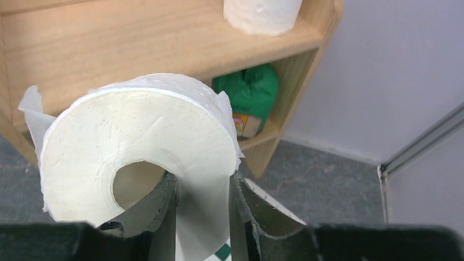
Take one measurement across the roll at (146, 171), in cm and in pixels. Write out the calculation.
True span ≈ 10.6 cm
Endpoints: (41, 183), (239, 162)
Span in the image = √((239 - 41)² + (183 - 162)²) = 199 px
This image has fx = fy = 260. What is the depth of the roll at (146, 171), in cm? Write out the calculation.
Distance = focal length × true span / span in the image = 260 × 10.6 / 199 = 13.8 cm
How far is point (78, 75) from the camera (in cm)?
27.5
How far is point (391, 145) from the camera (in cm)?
70.5
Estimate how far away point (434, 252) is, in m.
0.031
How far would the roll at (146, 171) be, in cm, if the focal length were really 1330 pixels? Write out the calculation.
Distance = focal length × true span / span in the image = 1330 × 10.6 / 199 = 70.8 cm
